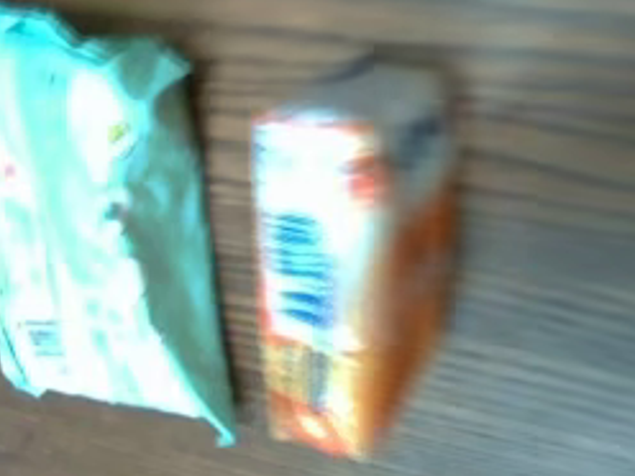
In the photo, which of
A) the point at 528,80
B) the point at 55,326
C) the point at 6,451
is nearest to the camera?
the point at 528,80

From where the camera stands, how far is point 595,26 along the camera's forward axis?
0.175 m

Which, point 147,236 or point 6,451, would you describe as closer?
point 147,236

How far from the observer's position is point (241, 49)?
0.691ft

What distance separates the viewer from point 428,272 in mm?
189

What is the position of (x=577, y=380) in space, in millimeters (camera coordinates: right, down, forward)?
(65, 36, 205)

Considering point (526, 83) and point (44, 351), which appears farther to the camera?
point (44, 351)

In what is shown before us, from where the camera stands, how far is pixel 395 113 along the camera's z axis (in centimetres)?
16.2

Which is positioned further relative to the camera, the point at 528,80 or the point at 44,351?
the point at 44,351

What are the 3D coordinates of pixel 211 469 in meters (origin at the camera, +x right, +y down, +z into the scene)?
(-0.033, 0.073, 0.265)

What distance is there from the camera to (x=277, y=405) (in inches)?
7.12

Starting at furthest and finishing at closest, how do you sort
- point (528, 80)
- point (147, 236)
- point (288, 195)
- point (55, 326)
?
1. point (55, 326)
2. point (147, 236)
3. point (528, 80)
4. point (288, 195)

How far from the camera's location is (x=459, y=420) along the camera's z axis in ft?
0.731

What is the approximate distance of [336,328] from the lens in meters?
0.166

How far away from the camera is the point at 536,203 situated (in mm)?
194

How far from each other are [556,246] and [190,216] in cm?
9.6

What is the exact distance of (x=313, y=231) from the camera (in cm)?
16.0

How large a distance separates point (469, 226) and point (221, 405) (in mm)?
89

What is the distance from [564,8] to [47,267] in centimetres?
14.8

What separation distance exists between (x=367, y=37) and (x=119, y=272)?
0.085 m

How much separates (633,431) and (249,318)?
10.7 cm

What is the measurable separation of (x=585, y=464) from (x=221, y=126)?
0.130m

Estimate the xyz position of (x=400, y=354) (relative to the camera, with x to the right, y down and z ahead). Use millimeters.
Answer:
(19, 25, 182)
